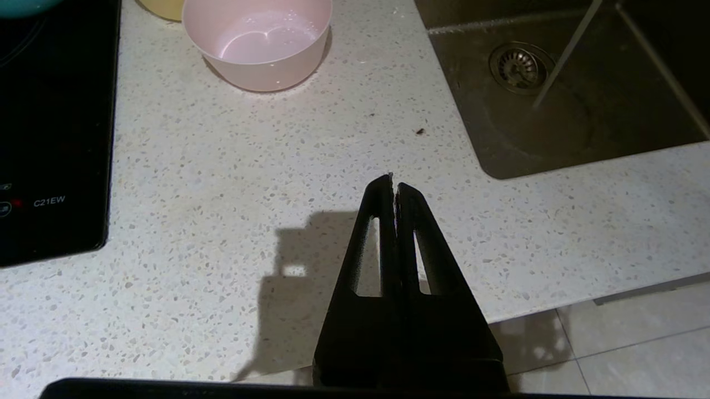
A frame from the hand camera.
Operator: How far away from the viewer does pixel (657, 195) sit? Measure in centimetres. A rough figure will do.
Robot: about 28 cm
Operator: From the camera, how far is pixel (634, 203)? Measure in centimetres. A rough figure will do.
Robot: about 28 cm
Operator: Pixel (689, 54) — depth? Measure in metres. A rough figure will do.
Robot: about 0.58 m
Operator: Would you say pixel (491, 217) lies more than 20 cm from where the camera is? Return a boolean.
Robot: true
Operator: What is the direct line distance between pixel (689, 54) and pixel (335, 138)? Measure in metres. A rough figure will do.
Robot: about 0.65 m
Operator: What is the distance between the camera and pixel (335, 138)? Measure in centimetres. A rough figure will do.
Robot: about 30 cm
